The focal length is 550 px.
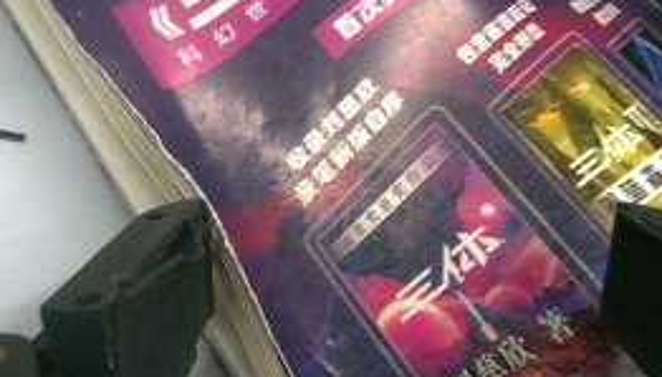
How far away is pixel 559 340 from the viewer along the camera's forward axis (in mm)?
105

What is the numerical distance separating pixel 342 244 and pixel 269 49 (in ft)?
0.195

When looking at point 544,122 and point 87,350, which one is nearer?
point 87,350

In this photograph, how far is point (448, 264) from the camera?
0.392ft

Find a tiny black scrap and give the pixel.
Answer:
[8,135]

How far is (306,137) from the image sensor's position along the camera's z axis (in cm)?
13.5

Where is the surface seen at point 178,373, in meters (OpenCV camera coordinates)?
(-0.024, 0.029, 0.087)

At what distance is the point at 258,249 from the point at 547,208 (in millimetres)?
72

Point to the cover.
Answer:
[425,153]

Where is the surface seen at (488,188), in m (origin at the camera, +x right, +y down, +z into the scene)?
(0.038, 0.000, 0.131)

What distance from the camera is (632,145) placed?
14.2 centimetres

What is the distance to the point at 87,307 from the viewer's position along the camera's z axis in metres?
0.067

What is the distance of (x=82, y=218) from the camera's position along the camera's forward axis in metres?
0.143

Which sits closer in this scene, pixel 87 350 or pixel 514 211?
pixel 87 350

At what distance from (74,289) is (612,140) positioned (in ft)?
0.433

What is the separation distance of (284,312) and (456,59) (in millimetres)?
84

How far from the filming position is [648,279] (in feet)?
0.281

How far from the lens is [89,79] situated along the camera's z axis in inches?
6.11
